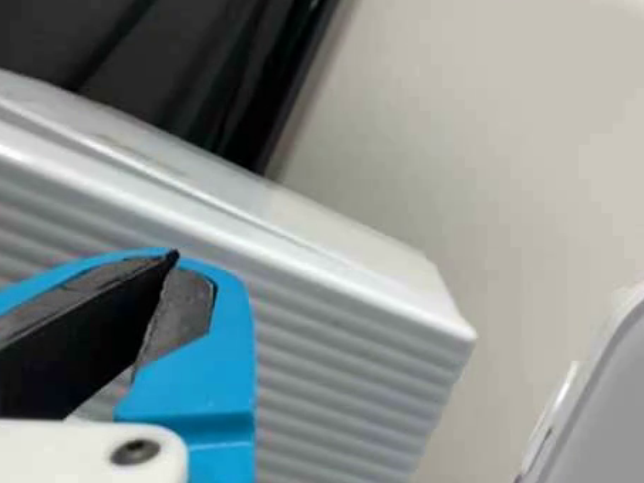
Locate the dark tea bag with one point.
no dark tea bag in this image

At which pixel can you see a ribbed door, and how far away, in cm?
[334, 409], 27.8 cm

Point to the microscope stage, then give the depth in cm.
microscope stage not found

